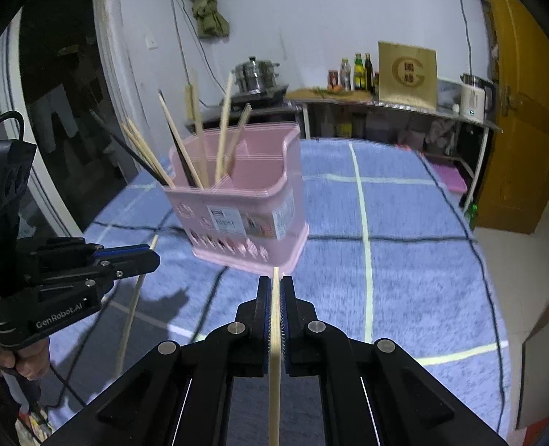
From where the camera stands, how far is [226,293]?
0.24 m

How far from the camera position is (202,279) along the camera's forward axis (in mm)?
257

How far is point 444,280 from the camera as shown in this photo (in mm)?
192

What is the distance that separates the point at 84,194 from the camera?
2.42m

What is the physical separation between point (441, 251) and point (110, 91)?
154.2 cm

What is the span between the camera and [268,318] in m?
0.09

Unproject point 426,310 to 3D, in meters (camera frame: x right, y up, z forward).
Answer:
(0.154, -0.087, 0.175)

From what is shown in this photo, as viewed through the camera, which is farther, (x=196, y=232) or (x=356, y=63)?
(x=356, y=63)

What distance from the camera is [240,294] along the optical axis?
0.23 m

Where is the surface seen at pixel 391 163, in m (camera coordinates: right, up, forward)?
(0.242, 0.123, 0.405)

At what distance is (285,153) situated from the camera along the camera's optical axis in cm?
18.8

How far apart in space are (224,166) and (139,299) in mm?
203

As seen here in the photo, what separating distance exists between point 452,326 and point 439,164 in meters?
1.39

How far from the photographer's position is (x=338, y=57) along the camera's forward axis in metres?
1.10

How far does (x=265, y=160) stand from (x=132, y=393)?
208mm

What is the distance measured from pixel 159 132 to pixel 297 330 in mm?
1317

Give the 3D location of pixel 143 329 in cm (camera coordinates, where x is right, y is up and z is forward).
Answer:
(-15.5, -12.4, 20.9)

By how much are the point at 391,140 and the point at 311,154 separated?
107.0 cm

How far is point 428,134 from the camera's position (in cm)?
106.9

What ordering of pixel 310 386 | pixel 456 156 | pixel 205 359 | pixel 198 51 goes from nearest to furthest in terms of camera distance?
pixel 205 359 < pixel 310 386 < pixel 456 156 < pixel 198 51

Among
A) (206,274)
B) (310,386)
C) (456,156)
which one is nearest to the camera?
(310,386)

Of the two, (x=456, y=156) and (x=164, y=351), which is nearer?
(x=164, y=351)

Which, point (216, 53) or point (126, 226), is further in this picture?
point (216, 53)
